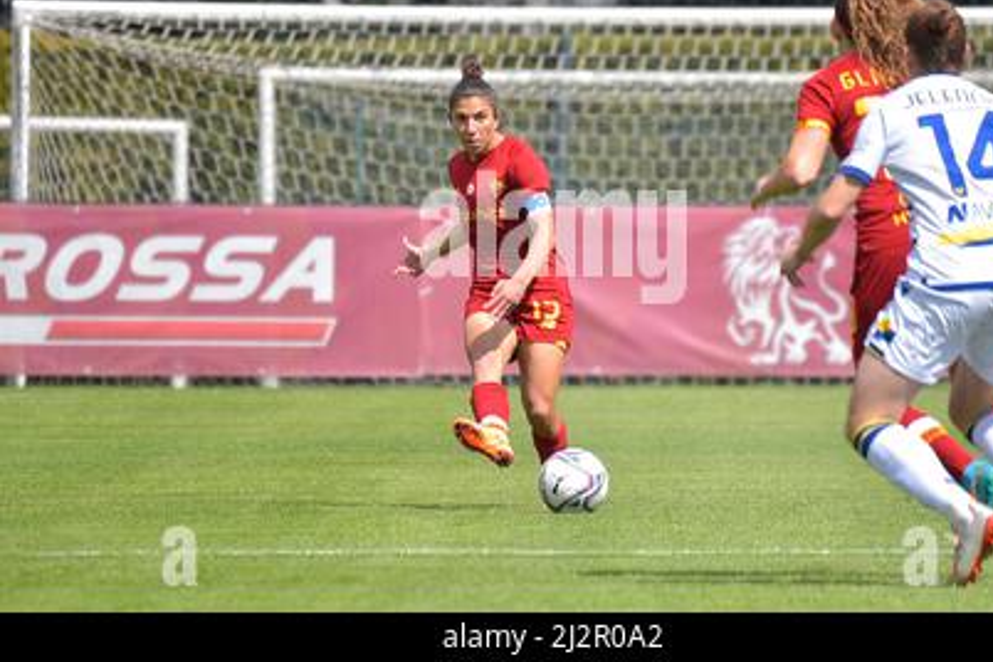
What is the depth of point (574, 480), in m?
10.922
